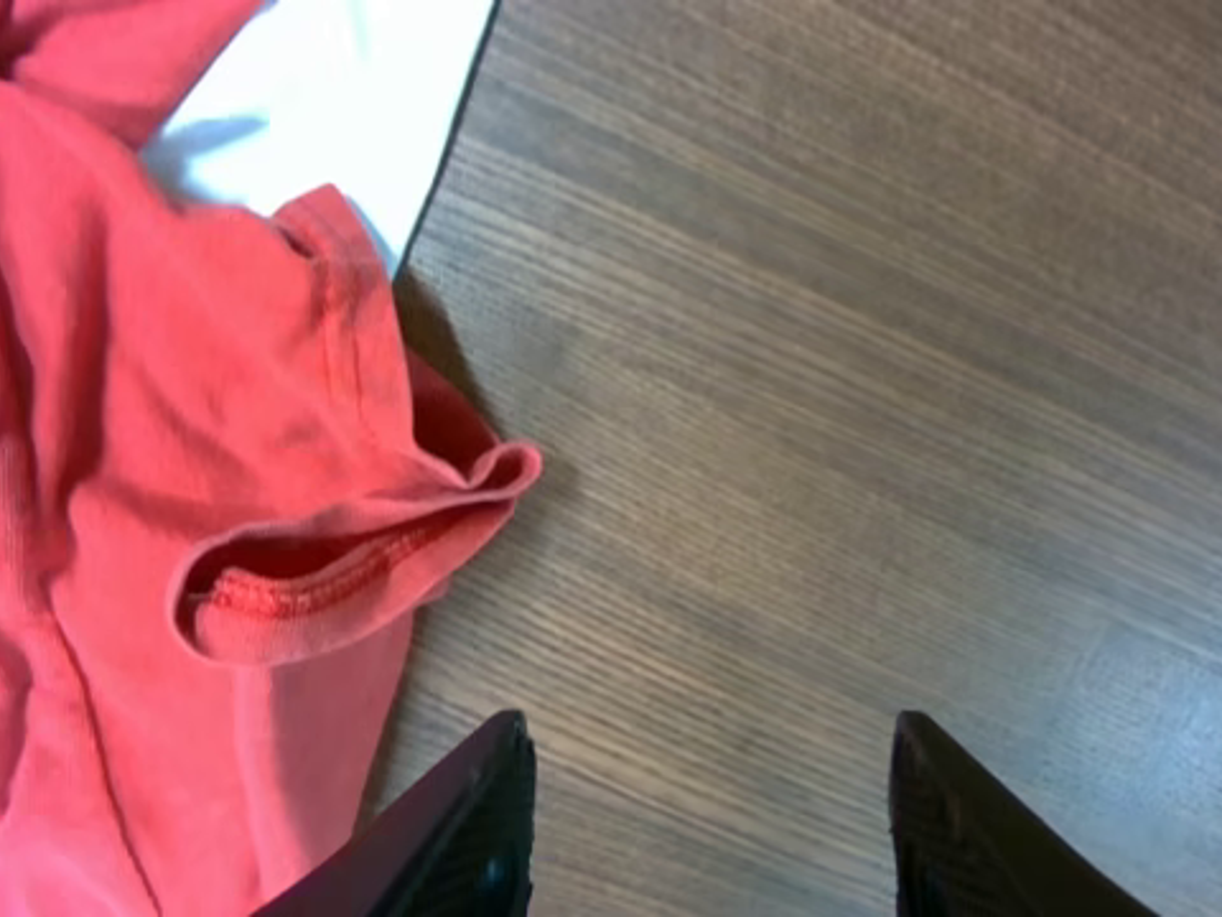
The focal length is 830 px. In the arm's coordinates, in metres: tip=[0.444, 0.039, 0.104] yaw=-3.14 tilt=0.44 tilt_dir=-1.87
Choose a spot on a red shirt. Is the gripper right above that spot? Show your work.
Red shirt: pixel (212, 482)
Spot straight below the gripper: (651, 576)
Gap right in the picture ≈ -0.098 m
Gap up in the picture ≈ 0.025 m
Picture right, in the arm's axes = (cos(yaw), sin(yaw)) = (cos(-3.14), sin(-3.14)) = (-1.000, -0.002)
Picture up, in the arm's axes = (-sin(yaw), cos(yaw)) = (0.002, -1.000)
Move = gap right × picture right + gap up × picture up = -0.098 × (-1.000, -0.002) + 0.025 × (0.002, -1.000) = (0.098, -0.025) m
Target = tip + move = (0.444, 0.039) + (0.098, -0.025) = (0.542, 0.014) m
Length of the move = √(0.098² + (-0.025)²) = 0.101 m
Lined up (within 0.02 m)? 0.101 ≥ 0.02, so no
